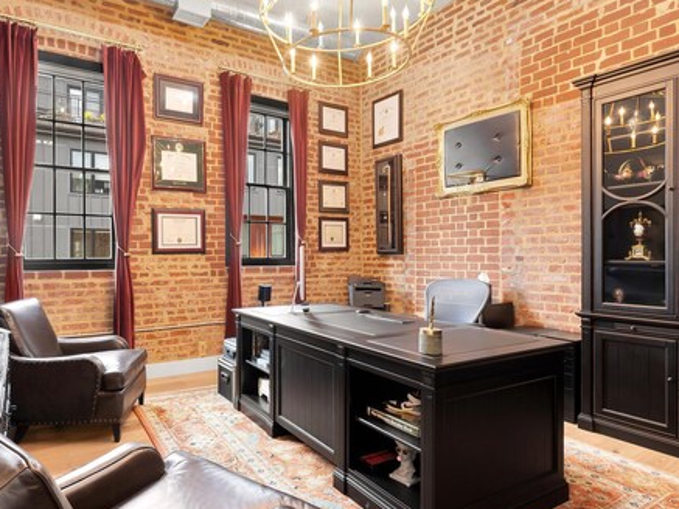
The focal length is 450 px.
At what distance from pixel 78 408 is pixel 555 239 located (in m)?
3.83

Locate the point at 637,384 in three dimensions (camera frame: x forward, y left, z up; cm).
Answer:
(324, -192, -85)

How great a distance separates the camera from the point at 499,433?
215cm

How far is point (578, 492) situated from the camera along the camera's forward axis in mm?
2540

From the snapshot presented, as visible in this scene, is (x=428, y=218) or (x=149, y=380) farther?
(x=428, y=218)

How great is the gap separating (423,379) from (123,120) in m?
3.58

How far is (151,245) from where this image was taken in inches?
166

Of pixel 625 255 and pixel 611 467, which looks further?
pixel 625 255

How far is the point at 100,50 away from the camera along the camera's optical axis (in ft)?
13.0

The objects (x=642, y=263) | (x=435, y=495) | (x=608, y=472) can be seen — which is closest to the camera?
(x=435, y=495)

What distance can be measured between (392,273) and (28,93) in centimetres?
409

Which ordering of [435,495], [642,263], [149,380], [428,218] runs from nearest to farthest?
[435,495], [642,263], [149,380], [428,218]

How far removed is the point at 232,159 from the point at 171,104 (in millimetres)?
807

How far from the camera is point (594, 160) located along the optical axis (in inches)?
137

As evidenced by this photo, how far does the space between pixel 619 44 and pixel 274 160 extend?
332cm

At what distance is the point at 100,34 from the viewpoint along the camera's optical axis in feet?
12.9

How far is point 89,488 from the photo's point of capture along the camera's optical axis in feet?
4.23

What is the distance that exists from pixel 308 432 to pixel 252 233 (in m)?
2.88

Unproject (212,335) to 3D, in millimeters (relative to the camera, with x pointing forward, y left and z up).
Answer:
(4634, 1375, -872)

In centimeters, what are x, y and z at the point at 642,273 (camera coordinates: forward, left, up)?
(336, -201, -13)

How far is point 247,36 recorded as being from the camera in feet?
16.0

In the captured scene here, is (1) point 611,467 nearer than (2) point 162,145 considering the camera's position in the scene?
Yes

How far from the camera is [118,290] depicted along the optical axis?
3.94m
